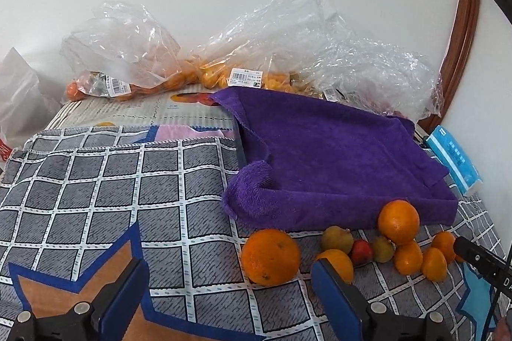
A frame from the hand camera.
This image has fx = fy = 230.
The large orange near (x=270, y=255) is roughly 4 centimetres across.
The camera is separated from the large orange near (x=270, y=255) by 14 centimetres.
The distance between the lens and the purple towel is 25 centimetres.
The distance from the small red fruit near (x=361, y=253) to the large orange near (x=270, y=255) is 9 centimetres.
